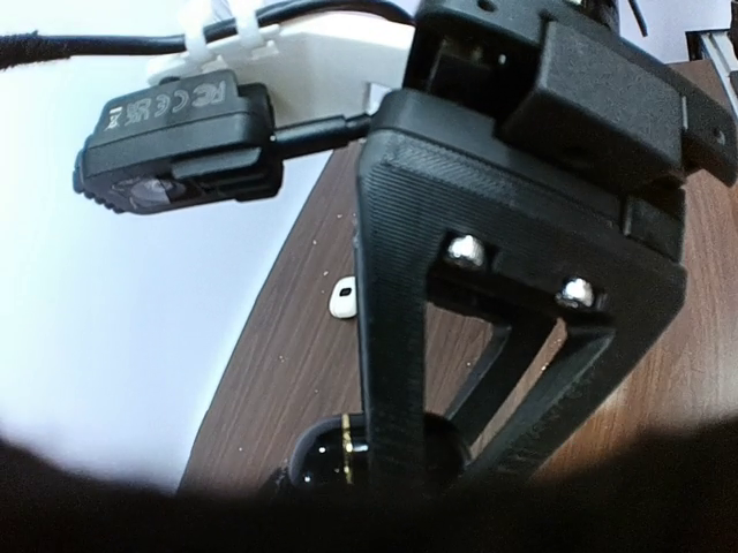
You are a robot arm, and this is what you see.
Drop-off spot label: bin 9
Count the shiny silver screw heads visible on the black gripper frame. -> Two screw heads
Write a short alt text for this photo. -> Black robot gripper above a wood-grain surface
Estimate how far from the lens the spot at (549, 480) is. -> About 25.1 cm.
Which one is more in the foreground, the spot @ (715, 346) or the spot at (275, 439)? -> The spot @ (715, 346).
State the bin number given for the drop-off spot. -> The drop-off spot is bin 9.
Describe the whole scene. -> A black mechanical gripper with an open frame fills much of the view, with a small black device attached on its left side. Behind it is a brown wood-grain surface holding a small white object and a glossy black object with a gold-coloured stripe. A bright white area takes up the left side, and a black cable runs across the top.
